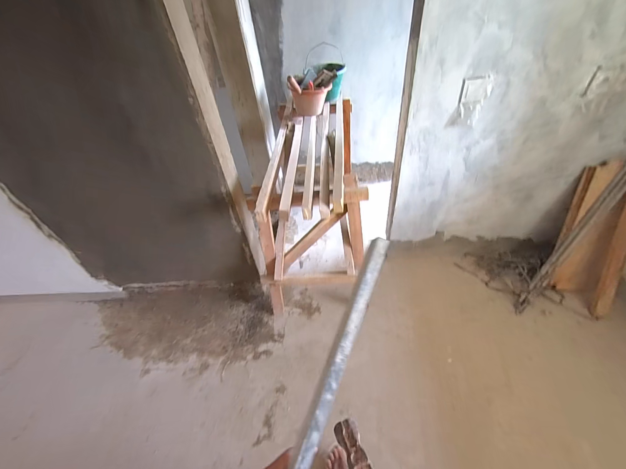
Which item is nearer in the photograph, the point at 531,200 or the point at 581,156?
the point at 581,156

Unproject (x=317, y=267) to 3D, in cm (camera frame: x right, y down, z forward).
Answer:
(3.0, 22.4, 184.3)

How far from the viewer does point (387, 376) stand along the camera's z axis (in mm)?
1244

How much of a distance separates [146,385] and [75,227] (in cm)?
86.2

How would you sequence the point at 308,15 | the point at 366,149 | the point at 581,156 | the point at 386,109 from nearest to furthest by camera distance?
the point at 581,156 → the point at 308,15 → the point at 386,109 → the point at 366,149

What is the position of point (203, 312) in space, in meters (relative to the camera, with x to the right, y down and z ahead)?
(-0.655, 0.467, 1.636)

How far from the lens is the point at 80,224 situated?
1.362m

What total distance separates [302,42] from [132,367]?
2.100m

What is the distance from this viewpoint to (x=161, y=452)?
1.157m

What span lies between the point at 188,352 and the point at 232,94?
4.973 feet

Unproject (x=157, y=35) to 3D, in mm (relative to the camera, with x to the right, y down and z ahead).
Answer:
(-466, -594, 821)

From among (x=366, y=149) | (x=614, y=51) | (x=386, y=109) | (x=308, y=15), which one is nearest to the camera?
(x=614, y=51)

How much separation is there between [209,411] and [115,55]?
1441 millimetres

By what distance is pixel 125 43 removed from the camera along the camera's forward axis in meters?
0.874

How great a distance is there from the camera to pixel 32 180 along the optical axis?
117.2cm

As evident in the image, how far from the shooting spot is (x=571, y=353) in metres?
1.190

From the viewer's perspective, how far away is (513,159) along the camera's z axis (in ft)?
4.162

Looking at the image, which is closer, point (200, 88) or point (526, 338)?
point (200, 88)

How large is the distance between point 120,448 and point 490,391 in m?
1.655

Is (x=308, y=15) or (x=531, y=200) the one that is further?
(x=308, y=15)

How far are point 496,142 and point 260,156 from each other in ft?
4.540

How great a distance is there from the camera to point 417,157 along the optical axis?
129.0 cm

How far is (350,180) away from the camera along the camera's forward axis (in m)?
1.159
